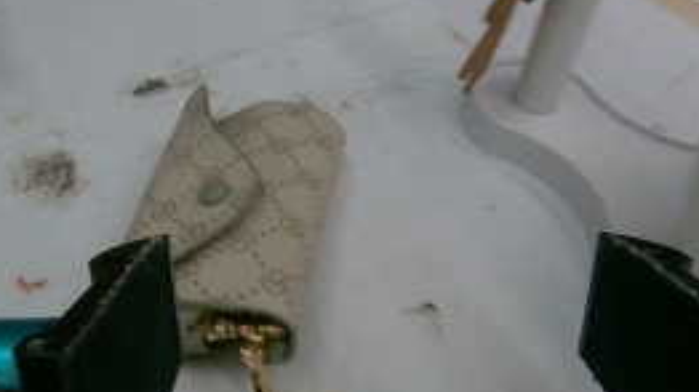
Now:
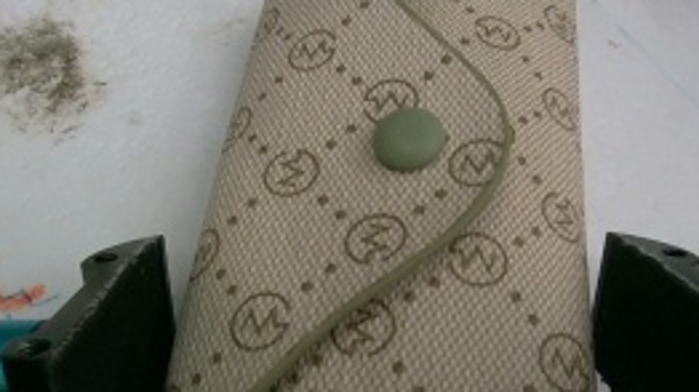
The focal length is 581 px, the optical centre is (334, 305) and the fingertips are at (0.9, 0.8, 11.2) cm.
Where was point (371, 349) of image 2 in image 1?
[186, 277]
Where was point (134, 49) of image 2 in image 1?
[106, 163]
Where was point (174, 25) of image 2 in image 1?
[128, 151]
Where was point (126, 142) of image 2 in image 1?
[98, 210]
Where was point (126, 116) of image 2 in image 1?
[98, 197]
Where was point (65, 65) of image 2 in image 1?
[67, 173]
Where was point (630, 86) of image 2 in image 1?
[390, 171]
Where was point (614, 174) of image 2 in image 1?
[370, 217]
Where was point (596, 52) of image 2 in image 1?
[372, 154]
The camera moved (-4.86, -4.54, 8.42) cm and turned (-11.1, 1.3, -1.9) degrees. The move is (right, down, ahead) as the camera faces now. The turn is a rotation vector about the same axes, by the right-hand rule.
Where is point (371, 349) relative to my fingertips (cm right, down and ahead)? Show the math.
Match in image 1: (186, 277)
Lens distortion: small
With the camera's turn undone = (186, 277) rotated by (11.1, -1.3, 1.9) degrees = (170, 156)
Disparity in x = 170 - 371 = -201 px
Pixels from centre = 170 - 334 = -164 px
Depth = (focal length · move right - pixels from centre · move ahead) / disparity = (581 · (-4.86) - (-164) · 8.42) / (-201) = (-2823.66 - (-1380.88)) / (-201) = -1442.78 / (-201) = 7.2 cm
Right of the camera = (x - centre x) · depth / focal length = (371 - 334) · 7.2 / 581 = 0.5 cm
Down from the camera = (y - centre y) · depth / focal length = (349 - 305) · 7.2 / 581 = 0.5 cm
Offset = (right, down, depth) - fingertips = (0.5, 0.5, 7.2) - (0.9, 0.8, 11.2) = (-0.4, -0.3, -4.0) cm
Between the fingers? maybe
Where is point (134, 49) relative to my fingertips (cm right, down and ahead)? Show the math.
Match in image 1: (106, 163)
Lens distortion: small
With the camera's turn undone = (106, 163) rotated by (11.1, -1.3, 1.9) degrees = (81, 25)
Disparity in x = 81 - 134 = -53 px
Pixels from centre = 81 - 334 = -253 px
Depth = (focal length · move right - pixels from centre · move ahead) / disparity = (581 · (-4.86) - (-253) · 8.42) / (-53) = (-2823.66 - (-2130.26)) / (-53) = -693.4 / (-53) = 13.1 cm
Right of the camera = (x - centre x) · depth / focal length = (134 - 334) · 13.1 / 581 = -4.5 cm
Down from the camera = (y - centre y) · depth / focal length = (49 - 305) · 13.1 / 581 = -5.8 cm
Offset = (right, down, depth) - fingertips = (-4.5, -5.8, 13.1) - (0.9, 0.8, 11.2) = (-5.4, -6.6, 1.9) cm
Between the fingers? no
